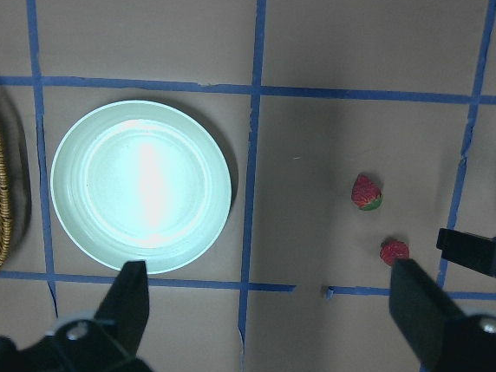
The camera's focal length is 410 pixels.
**Question:** Suppose the gripper extends 50 cm forward. Do the fingertips end up beyond the point level with the strawberry @ <366, 193>? True or false?
**Answer:** True.

**Question:** If the plate @ <140, 178> stays put, which way does the strawberry @ <366, 193> go to reach it, right or left?
**Answer:** left

